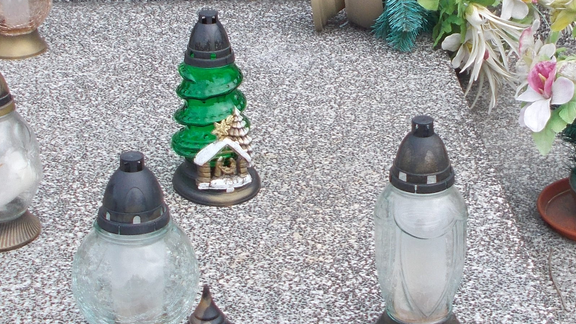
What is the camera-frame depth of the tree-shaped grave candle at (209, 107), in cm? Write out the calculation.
Edges: (203, 8), (236, 205)
Physical size across the view ≈ 31.6 cm
Size in the image = √((236 - 203)² + (205 - 8)²) = 200 px
Focal length ≈ 1240 px
Depth = focal length · physical size / size in the image = 1240 · 31.6 / 200 = 195.9 cm
